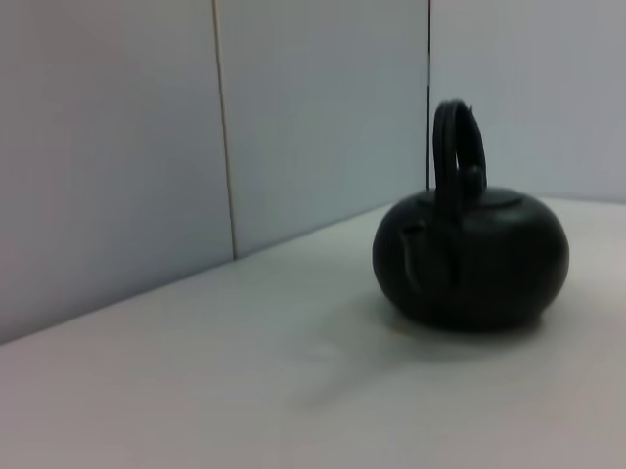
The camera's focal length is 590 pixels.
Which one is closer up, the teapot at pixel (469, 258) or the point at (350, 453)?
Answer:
the point at (350, 453)
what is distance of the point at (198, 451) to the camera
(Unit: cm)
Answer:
29.2 cm
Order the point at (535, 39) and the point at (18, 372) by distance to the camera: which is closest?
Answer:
the point at (18, 372)
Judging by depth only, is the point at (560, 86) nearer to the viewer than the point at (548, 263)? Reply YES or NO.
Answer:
NO
